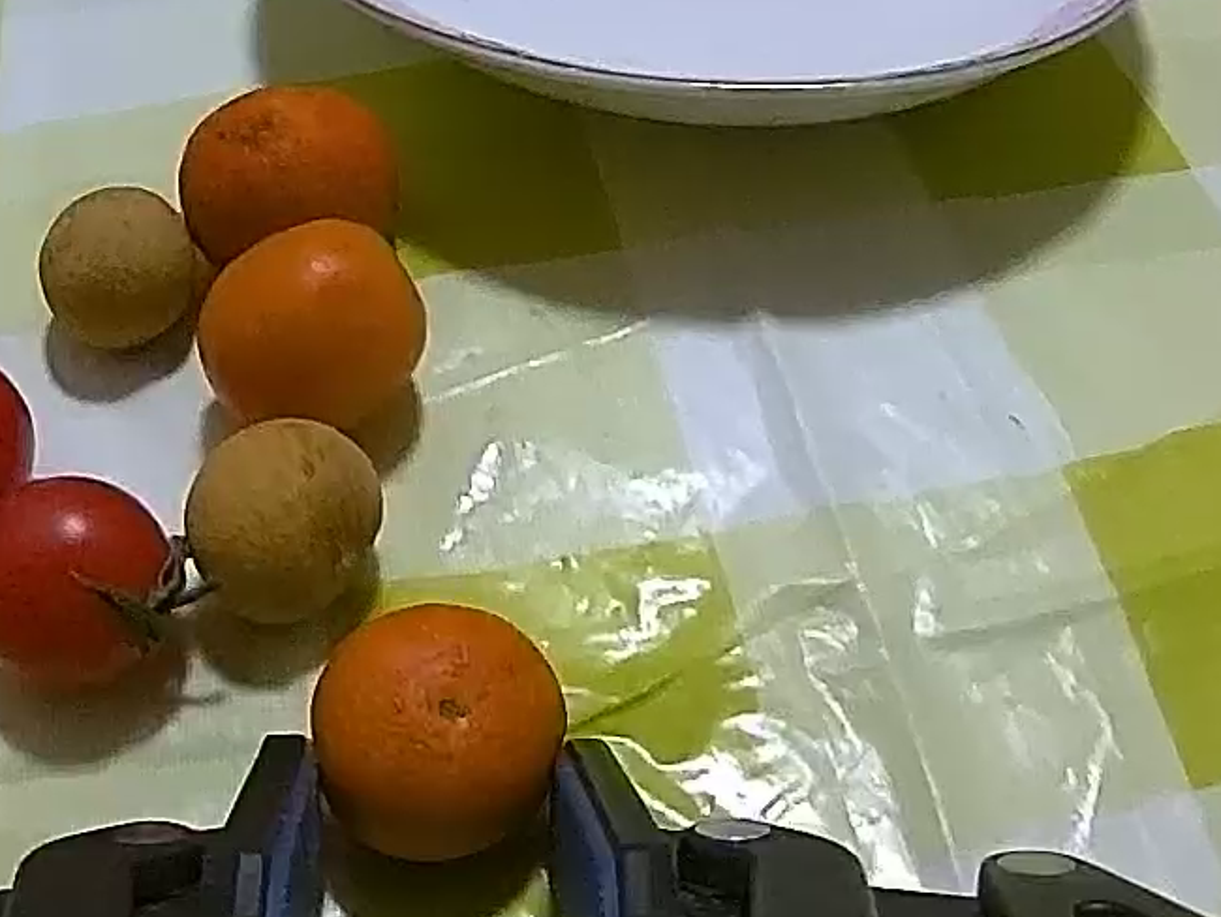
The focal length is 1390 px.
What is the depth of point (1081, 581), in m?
0.179
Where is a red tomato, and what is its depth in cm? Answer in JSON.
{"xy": [68, 557], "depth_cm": 16.7}
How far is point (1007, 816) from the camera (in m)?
0.160
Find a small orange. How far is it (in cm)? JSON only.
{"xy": [434, 701], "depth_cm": 14.2}
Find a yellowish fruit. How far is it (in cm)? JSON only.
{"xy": [288, 506], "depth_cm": 17.4}
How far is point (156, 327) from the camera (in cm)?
21.1
